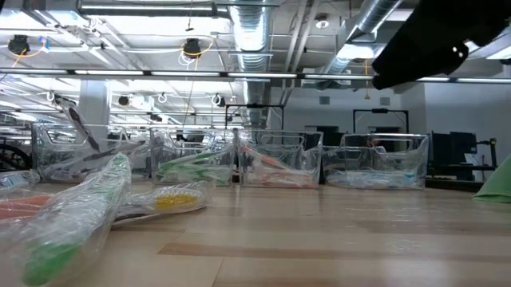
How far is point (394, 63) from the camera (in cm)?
21.9
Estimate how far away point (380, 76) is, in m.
0.27
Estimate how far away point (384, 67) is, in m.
0.22
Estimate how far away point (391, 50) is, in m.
0.22
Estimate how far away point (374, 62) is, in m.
0.23
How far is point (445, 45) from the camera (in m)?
0.20
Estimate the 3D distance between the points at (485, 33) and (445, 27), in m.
0.07
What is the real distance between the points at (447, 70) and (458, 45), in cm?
3.1
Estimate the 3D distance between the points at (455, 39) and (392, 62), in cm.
4.4
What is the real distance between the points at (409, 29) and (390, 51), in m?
0.02
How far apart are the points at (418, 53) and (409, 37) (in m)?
0.01
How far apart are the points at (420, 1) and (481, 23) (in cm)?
4.5
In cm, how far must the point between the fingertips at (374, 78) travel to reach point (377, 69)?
2.8
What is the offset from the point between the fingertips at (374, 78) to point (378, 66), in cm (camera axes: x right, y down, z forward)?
-0.9, -0.4, -2.7
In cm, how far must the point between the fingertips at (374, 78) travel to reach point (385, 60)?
3.2
